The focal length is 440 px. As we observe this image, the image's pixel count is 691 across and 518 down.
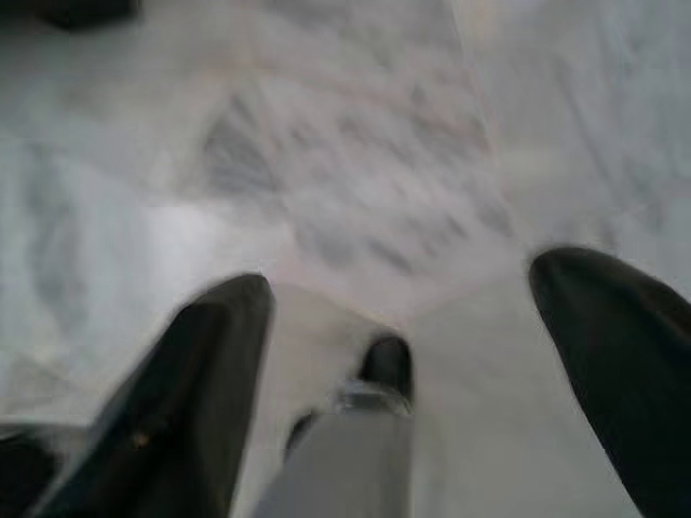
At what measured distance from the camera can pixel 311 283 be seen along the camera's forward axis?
0.652 m

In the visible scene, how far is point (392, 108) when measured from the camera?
654 mm

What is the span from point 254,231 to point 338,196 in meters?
0.137

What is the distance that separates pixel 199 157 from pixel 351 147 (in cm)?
25.1

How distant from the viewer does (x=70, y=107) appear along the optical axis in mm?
848

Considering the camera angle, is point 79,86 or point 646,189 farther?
point 79,86

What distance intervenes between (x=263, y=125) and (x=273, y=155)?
5.3 cm

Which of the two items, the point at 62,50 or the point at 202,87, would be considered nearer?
the point at 202,87

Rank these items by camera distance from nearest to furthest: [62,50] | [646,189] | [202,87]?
[646,189], [202,87], [62,50]

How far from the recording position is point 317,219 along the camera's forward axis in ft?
2.147

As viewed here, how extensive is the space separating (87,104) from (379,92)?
1.907 feet

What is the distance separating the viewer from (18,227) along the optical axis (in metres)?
0.805

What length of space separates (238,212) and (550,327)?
24.15 inches

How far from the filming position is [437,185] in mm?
644

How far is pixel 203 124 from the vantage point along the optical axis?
2.362ft

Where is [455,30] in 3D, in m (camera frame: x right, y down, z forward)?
(0.165, -0.336, 0.653)

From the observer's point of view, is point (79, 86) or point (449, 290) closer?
point (449, 290)

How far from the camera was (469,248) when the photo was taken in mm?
636

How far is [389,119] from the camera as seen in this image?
653 mm

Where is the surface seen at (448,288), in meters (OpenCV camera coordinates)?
(0.150, 0.049, 0.636)

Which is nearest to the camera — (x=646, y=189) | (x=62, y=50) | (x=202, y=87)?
(x=646, y=189)

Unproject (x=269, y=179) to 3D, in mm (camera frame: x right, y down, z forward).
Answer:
(-115, -114, 665)

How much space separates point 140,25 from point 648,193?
3.036 ft
